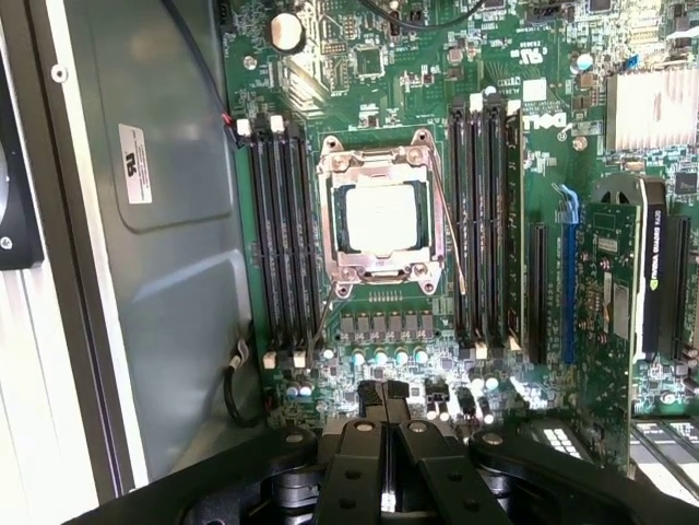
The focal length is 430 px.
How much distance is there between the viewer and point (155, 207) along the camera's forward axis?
185 millimetres

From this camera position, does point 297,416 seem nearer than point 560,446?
No

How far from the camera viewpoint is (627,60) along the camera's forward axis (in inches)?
9.50

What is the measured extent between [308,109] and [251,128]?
0.037 m

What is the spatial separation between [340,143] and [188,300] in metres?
0.131

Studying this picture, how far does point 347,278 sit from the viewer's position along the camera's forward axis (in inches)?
10.97

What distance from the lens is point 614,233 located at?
21.1 centimetres

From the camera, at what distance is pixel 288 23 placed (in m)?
0.254

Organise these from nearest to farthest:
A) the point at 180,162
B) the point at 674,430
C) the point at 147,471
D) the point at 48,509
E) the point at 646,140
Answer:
the point at 147,471 < the point at 180,162 < the point at 646,140 < the point at 674,430 < the point at 48,509

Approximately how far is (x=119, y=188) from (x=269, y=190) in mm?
122

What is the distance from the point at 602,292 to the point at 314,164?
181 mm

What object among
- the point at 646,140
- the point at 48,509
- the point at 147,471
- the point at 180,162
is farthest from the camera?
the point at 48,509

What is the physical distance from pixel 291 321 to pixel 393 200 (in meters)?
0.105

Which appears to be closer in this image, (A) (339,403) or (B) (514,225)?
(B) (514,225)

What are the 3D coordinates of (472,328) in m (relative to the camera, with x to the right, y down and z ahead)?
(0.080, 0.040, 0.277)

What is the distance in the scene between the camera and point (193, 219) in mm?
220

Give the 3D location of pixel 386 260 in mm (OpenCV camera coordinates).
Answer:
(23, -4, 271)

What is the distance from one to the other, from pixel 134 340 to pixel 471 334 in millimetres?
197

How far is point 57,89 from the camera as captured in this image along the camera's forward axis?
0.408 ft

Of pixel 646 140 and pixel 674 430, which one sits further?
pixel 674 430

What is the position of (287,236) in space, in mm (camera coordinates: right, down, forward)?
(-39, -20, 278)

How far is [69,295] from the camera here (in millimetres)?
135

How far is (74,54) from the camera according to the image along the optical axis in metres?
0.124
